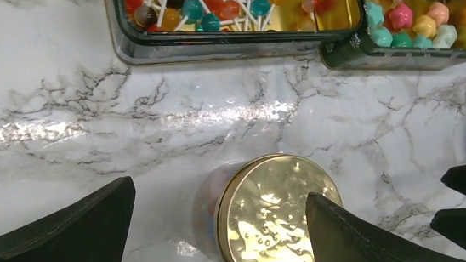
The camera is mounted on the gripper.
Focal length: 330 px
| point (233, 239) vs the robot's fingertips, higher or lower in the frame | lower |
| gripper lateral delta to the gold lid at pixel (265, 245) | 0.026 m right |
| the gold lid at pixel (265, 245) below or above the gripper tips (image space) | below |
